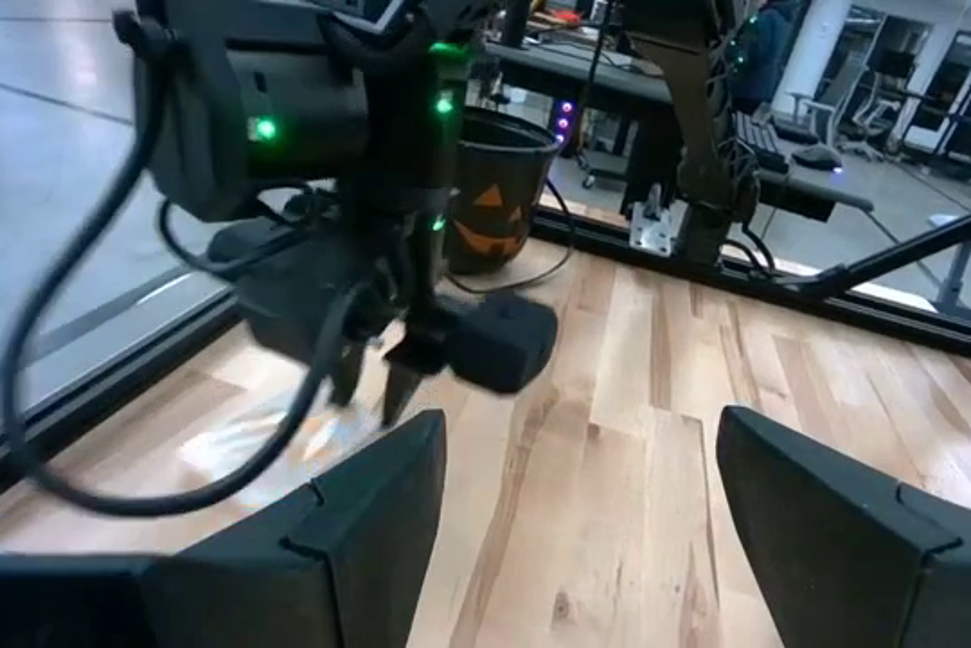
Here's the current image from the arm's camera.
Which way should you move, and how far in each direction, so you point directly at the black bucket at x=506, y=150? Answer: left by 3.6 centimetres, up by 2.9 centimetres
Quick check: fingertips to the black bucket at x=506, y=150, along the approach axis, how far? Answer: about 42.6 centimetres
